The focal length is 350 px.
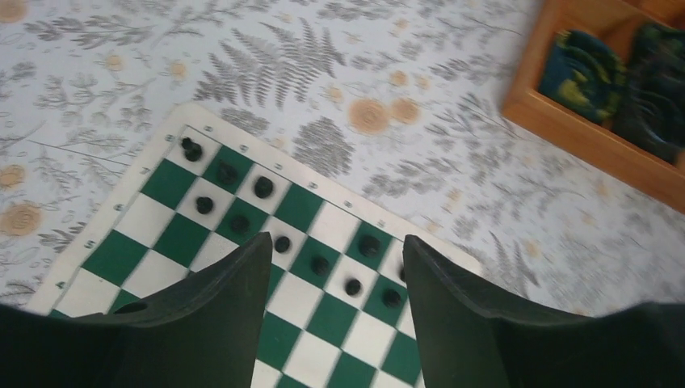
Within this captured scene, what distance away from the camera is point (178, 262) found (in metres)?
0.296

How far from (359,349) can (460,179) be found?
0.637ft

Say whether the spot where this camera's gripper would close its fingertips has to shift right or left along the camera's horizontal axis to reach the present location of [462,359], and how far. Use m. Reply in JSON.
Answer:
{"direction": "right", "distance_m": 0.028}

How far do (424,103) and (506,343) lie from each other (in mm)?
345

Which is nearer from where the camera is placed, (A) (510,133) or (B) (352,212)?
(B) (352,212)

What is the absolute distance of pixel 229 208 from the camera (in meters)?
0.313

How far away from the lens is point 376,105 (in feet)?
1.191

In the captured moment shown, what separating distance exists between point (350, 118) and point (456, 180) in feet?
0.416

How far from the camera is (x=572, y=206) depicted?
373mm

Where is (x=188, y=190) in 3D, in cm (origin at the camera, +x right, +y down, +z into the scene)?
(-14.0, -0.6, 31.1)

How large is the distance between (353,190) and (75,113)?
0.263 m

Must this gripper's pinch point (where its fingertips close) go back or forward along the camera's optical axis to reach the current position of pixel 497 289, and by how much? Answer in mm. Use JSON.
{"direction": "back", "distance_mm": 62}

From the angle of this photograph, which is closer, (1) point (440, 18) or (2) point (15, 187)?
(2) point (15, 187)

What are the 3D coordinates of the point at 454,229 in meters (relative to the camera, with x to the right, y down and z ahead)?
(0.109, 0.032, 0.345)

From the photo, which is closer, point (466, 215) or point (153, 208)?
point (153, 208)

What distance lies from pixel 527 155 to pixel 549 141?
0.115 feet

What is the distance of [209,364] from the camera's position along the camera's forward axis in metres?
0.076

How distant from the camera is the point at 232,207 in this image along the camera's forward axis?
31.4 cm

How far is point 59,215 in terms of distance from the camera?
29.0 cm

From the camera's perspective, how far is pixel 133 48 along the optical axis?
335 millimetres

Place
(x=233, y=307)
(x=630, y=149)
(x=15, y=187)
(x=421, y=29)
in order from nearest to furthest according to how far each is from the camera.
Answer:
1. (x=233, y=307)
2. (x=15, y=187)
3. (x=630, y=149)
4. (x=421, y=29)

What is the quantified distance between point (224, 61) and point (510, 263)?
0.351 metres

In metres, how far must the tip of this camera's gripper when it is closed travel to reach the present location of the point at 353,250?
0.176

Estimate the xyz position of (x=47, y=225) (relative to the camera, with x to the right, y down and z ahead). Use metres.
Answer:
(-0.248, 0.024, 0.287)

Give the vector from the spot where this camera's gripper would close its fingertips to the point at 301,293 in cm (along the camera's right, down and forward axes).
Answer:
(-3.6, 6.6, 15.7)

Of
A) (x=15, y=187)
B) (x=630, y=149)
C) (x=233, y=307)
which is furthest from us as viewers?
(x=630, y=149)

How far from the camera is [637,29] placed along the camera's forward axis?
375 mm
